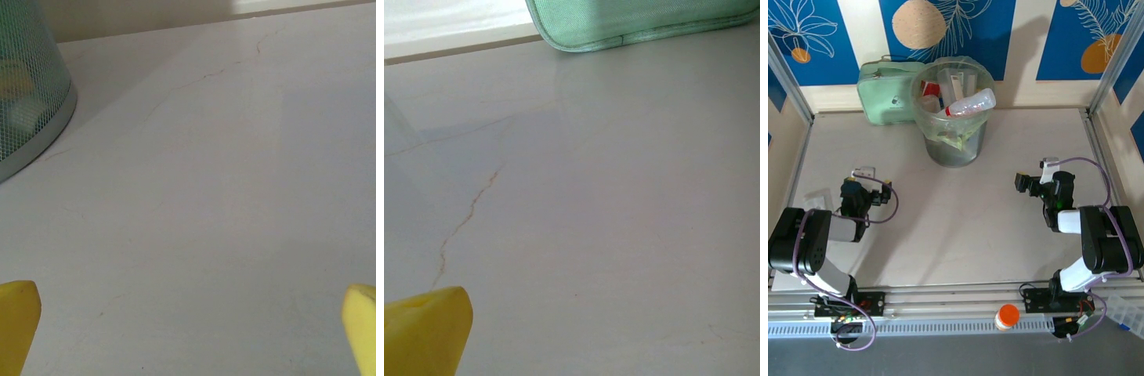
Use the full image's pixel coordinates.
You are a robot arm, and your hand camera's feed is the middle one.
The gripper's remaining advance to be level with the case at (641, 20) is 29.0 cm.
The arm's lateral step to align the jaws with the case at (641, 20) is 2.0 cm right.
